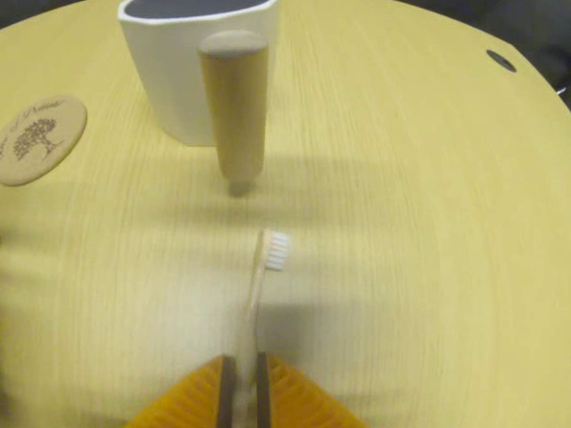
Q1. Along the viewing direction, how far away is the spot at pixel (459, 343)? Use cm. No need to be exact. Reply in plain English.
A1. Around 16 centimeters.

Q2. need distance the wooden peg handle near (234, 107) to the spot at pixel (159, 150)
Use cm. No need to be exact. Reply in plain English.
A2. Approximately 10 centimeters.

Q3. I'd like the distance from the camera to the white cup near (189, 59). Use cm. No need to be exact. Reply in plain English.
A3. The depth is 12 centimeters.

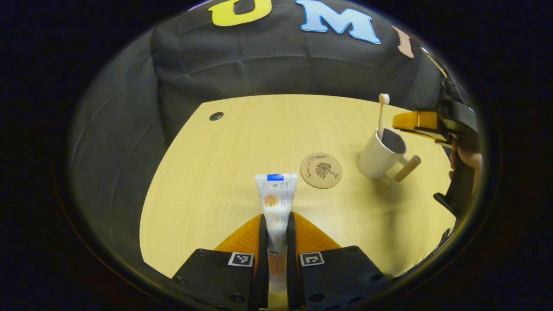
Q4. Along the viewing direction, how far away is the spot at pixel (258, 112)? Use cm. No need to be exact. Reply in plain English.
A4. Around 47 centimeters.

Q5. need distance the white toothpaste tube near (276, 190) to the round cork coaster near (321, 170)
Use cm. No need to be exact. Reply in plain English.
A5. Approximately 20 centimeters.

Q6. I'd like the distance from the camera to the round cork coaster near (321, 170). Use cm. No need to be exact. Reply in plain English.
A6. The depth is 30 centimeters.

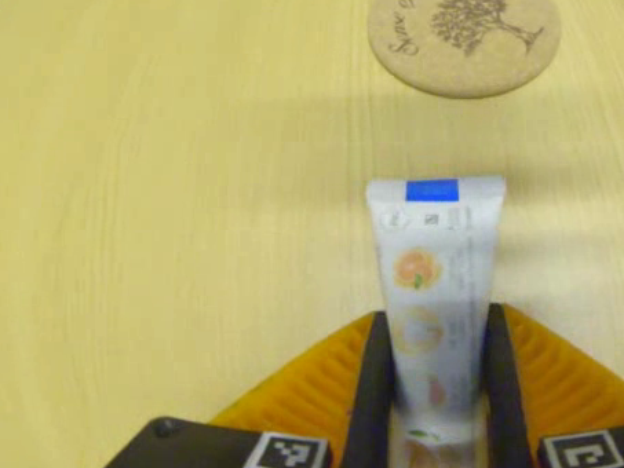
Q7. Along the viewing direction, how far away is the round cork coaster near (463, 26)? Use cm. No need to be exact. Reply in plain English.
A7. Around 18 centimeters.

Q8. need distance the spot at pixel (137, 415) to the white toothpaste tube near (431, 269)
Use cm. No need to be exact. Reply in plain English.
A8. Approximately 17 centimeters.

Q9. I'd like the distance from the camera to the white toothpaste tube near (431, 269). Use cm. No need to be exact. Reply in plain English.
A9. The depth is 11 centimeters.

